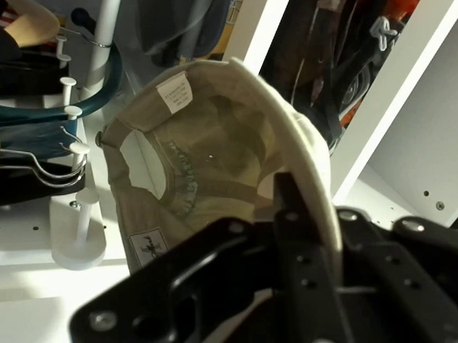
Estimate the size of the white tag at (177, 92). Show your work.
Physical span ~ 1.5 cm
Opposite edges: (169, 78), (185, 106)
Span in pixels = sqrt((185 - 169)**2 + (106 - 78)**2) = 32 px
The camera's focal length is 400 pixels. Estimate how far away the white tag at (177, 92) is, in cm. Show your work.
Distance = focal length * physical span / span in pixels = 400 * 1.5 / 32 = 18.8 cm
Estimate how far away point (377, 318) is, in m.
0.087
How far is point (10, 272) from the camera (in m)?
0.356
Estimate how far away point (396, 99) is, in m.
0.415
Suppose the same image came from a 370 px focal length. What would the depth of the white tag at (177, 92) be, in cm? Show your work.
Distance = focal length * physical span / span in pixels = 370 * 1.5 / 32 = 17.3 cm
